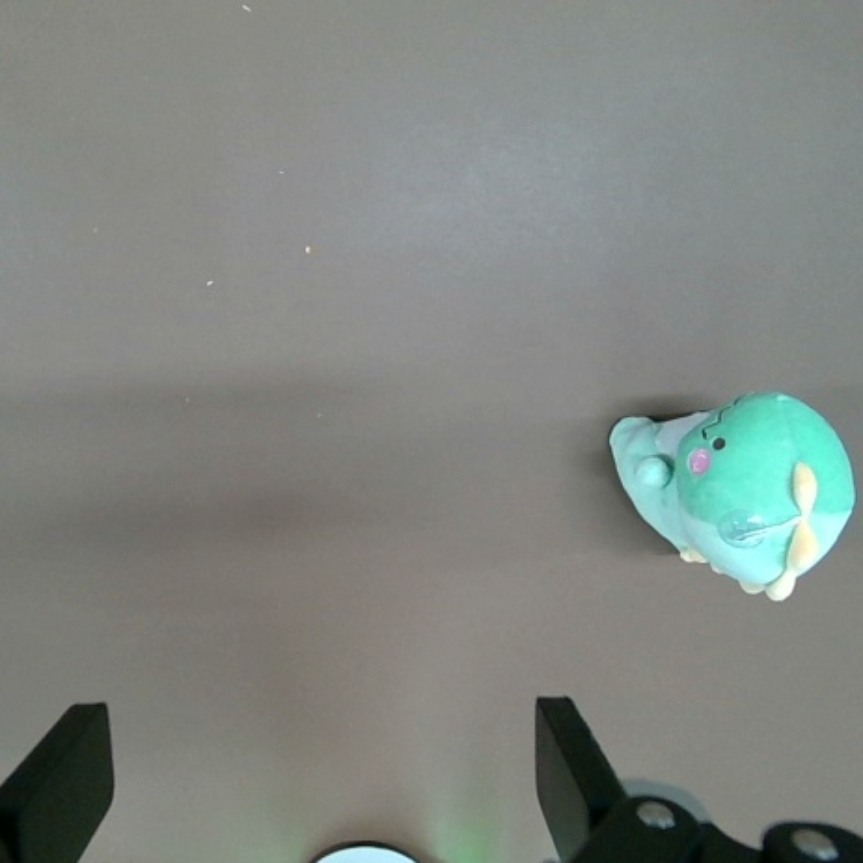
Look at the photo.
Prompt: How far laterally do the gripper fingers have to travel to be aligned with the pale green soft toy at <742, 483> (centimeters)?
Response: Right by 24.0 centimeters.

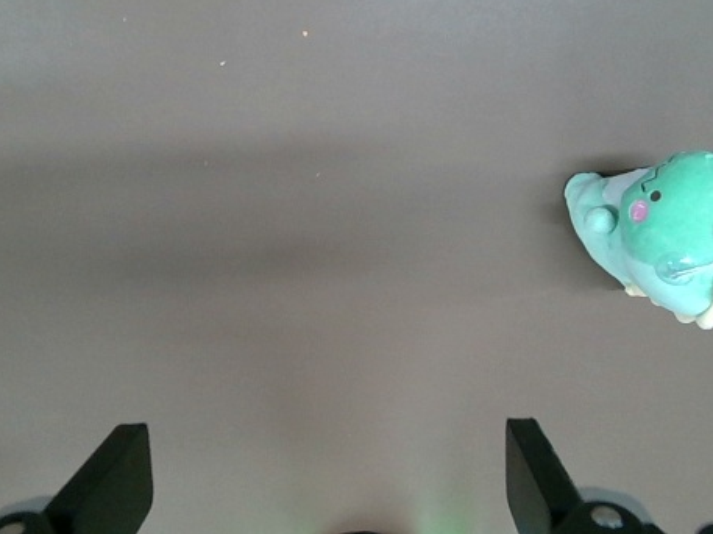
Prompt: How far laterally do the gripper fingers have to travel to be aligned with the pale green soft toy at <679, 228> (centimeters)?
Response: Right by 23.4 centimeters.

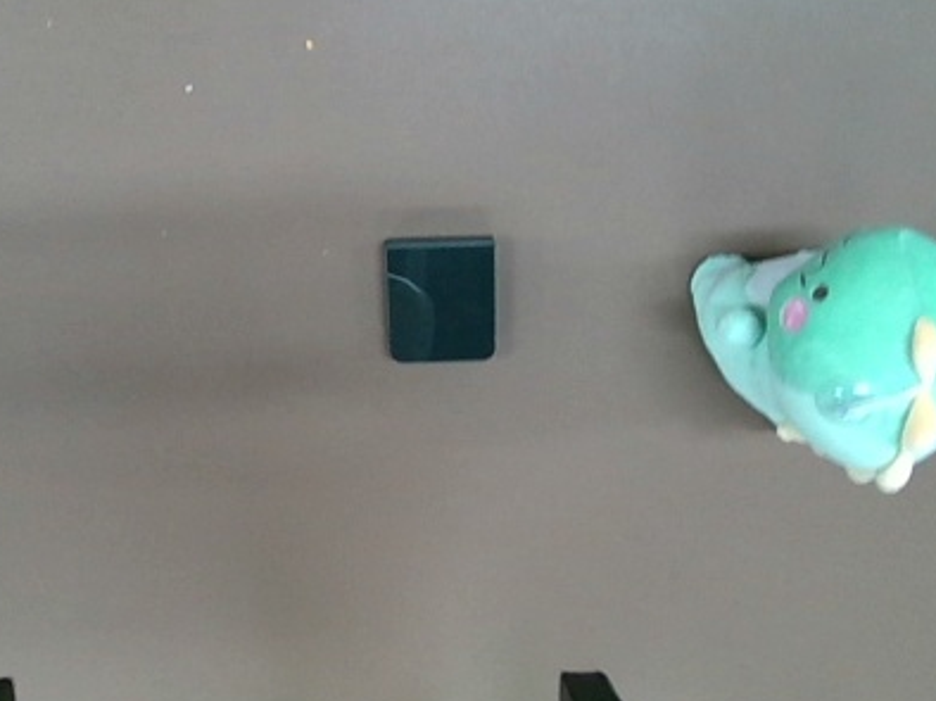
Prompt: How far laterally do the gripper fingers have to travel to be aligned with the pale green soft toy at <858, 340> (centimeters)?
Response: Right by 25.8 centimeters.

